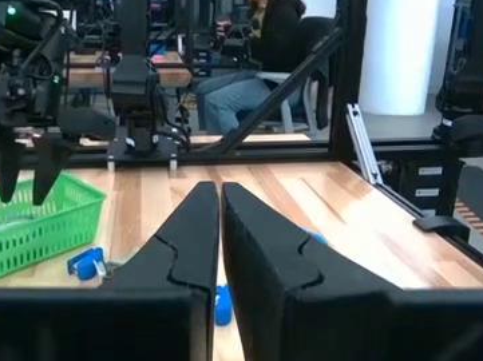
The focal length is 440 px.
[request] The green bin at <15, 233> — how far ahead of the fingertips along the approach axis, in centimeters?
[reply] ~27.7 centimetres
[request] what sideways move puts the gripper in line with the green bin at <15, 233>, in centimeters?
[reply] Left: 17.9 centimetres
